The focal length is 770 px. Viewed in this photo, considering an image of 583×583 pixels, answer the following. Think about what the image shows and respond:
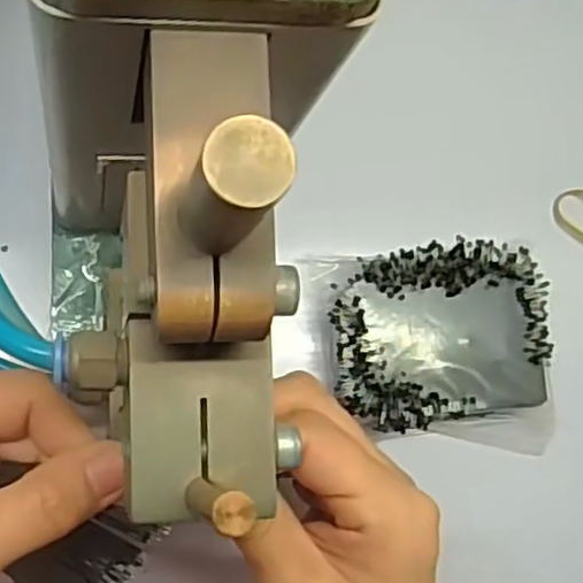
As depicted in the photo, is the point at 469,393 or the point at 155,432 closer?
the point at 155,432

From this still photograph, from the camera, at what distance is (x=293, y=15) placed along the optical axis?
0.140 m

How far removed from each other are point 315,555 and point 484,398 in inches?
4.73

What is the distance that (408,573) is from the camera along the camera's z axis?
226mm

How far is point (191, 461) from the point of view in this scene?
0.499 ft

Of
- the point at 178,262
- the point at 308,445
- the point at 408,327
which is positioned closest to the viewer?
the point at 178,262

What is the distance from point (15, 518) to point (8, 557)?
11 millimetres

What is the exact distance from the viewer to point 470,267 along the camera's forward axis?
1.071ft

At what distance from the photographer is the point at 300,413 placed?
23.5 cm

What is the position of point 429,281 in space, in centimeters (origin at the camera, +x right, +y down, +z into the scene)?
(5.4, -0.4, 32.3)

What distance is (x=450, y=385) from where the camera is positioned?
1.048ft

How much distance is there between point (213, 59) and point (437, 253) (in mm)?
195

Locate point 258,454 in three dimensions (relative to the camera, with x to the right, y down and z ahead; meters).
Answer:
(-0.007, 0.033, 0.155)

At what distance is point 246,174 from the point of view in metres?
0.111

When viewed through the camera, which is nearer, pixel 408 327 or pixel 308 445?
pixel 308 445

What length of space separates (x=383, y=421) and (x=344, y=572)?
87 millimetres

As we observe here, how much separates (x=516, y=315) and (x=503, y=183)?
176mm

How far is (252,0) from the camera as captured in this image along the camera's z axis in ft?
0.446

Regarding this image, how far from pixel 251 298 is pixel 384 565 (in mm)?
118

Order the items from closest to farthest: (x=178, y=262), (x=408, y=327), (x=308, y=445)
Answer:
(x=178, y=262) < (x=308, y=445) < (x=408, y=327)

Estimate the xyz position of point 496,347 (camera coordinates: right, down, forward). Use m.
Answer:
(0.081, 0.023, 0.328)

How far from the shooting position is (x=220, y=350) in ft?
0.517

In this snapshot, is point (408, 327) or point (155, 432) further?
point (408, 327)
